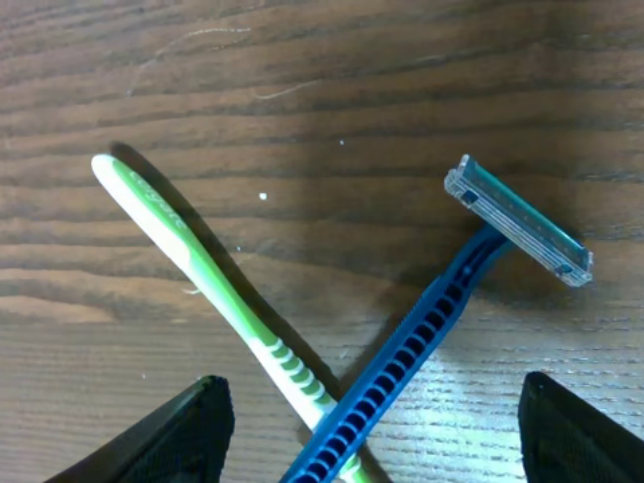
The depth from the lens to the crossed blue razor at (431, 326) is 117 mm.
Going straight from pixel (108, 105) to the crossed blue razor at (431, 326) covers 138 mm.
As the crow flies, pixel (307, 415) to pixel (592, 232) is 101 mm.
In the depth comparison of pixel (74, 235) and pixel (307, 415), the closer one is pixel (307, 415).
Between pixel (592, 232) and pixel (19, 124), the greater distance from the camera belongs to pixel (19, 124).
